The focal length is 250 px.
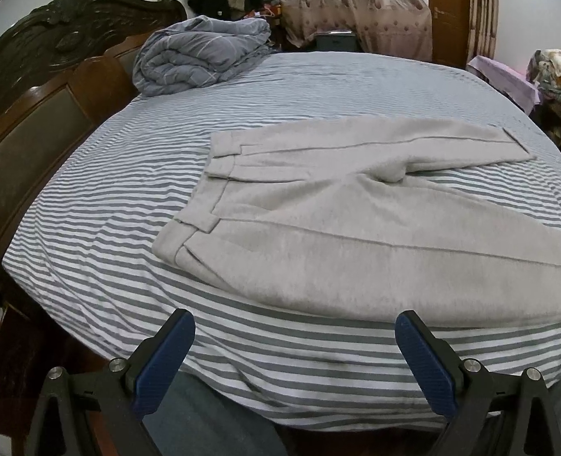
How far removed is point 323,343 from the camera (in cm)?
24.0

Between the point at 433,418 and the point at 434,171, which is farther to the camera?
the point at 434,171

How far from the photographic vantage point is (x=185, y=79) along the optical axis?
2.919ft

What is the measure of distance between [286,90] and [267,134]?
1.079 feet

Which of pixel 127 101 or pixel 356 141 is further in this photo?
pixel 127 101

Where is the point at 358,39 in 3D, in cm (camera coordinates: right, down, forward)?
(95.8, -246.3, 247.5)

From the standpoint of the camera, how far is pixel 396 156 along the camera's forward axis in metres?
0.38

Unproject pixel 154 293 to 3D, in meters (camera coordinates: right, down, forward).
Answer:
(-0.169, 0.084, 0.297)

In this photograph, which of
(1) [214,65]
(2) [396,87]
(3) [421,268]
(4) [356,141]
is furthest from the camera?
(1) [214,65]

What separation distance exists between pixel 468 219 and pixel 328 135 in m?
0.31

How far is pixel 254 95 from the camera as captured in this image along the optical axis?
714 millimetres

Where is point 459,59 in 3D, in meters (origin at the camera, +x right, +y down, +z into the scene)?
(2.390, -2.362, 2.209)

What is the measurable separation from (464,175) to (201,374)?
20.66 inches

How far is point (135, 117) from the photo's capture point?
0.81 metres

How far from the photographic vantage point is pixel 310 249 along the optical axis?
30.6cm

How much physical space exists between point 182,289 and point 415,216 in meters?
0.33

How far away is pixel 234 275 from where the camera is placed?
0.944ft

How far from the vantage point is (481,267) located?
0.25 m

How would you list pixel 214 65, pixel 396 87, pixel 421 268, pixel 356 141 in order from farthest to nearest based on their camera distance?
pixel 214 65 > pixel 396 87 > pixel 356 141 > pixel 421 268

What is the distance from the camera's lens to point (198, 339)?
25.9cm

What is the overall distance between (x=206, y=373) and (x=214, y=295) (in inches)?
3.74

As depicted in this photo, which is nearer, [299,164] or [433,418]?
[433,418]

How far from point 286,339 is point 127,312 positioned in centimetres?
21.9
